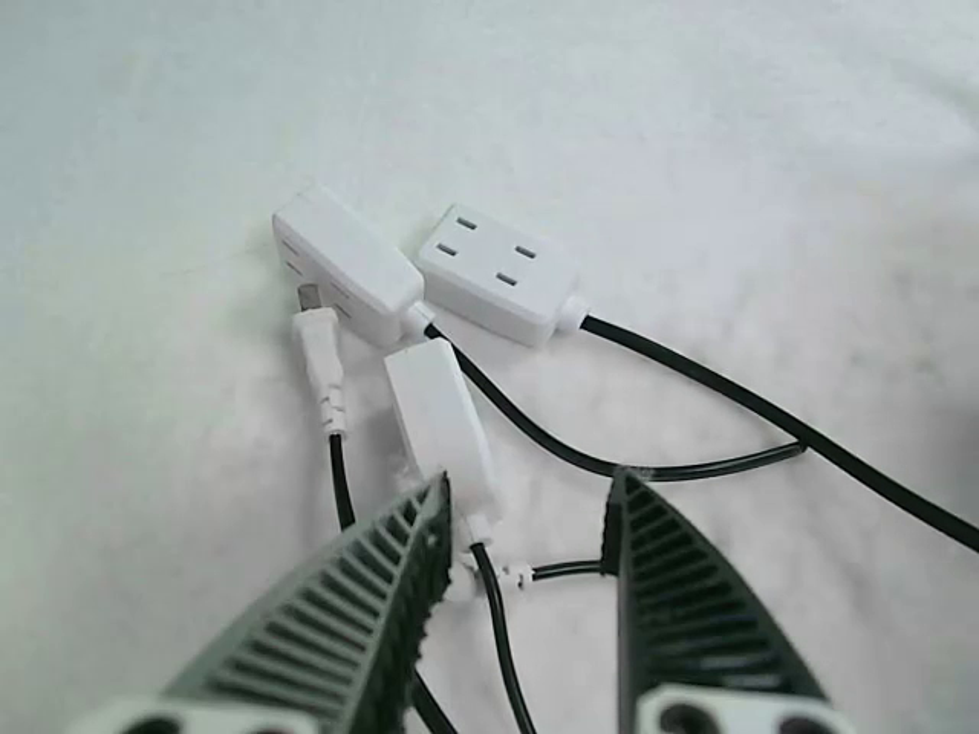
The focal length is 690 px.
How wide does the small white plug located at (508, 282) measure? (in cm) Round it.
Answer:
I'd say 3 cm.
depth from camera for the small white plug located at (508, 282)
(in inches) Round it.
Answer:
8 in.
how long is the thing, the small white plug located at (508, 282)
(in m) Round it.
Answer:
Looks like 0.05 m.
